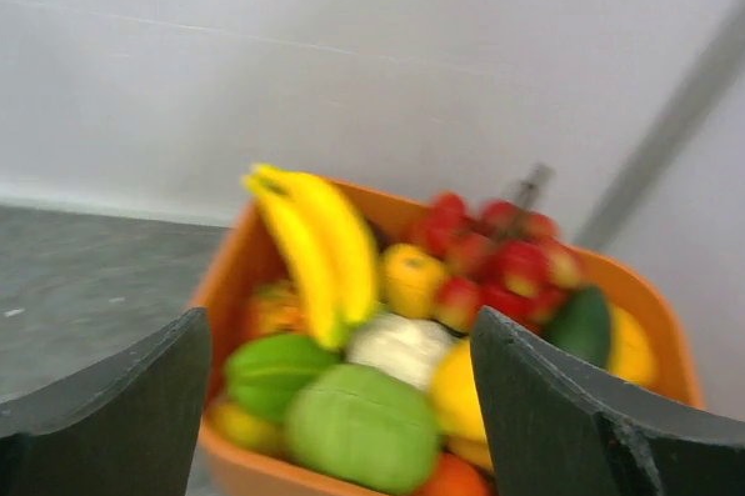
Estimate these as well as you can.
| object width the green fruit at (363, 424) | 6.9cm |
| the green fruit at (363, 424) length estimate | 10.1cm |
